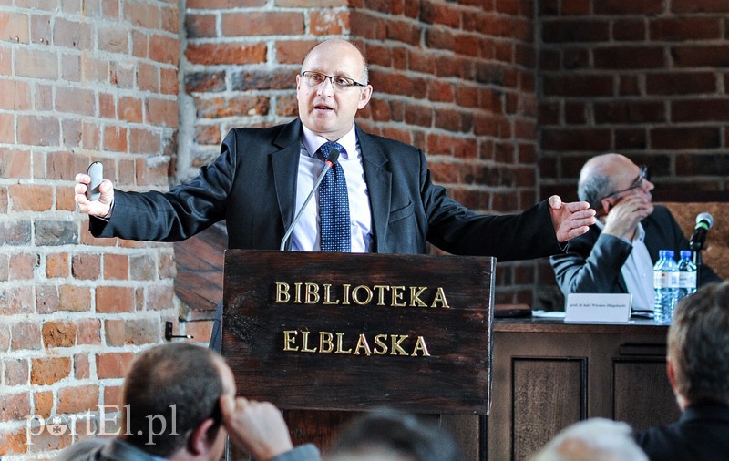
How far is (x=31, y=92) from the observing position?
275 inches

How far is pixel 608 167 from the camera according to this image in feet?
28.3

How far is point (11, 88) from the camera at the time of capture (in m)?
6.88

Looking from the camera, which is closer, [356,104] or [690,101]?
[356,104]

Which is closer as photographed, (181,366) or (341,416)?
(181,366)

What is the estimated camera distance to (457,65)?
902 centimetres

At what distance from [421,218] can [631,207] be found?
2.52 meters

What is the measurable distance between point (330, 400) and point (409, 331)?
0.76 feet

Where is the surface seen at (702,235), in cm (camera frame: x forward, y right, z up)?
(793, 121, -2)

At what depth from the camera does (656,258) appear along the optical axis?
8641 millimetres

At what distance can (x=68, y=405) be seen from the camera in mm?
7148

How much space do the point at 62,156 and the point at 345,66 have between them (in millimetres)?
1606

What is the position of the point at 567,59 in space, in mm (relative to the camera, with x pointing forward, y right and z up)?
(10383, 951, 802)

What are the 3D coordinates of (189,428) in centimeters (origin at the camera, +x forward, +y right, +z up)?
(305, -24, -27)

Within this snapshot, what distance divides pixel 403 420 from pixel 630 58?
809 centimetres

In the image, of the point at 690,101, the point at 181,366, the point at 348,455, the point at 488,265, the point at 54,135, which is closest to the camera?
the point at 348,455

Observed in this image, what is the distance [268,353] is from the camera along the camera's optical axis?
4797 mm

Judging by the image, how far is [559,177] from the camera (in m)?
10.4

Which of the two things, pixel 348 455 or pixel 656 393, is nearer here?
pixel 348 455

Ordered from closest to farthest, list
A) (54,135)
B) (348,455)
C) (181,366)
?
(348,455) < (181,366) < (54,135)

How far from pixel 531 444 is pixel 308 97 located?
4.98ft

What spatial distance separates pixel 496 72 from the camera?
9516mm

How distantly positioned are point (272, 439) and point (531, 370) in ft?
12.1
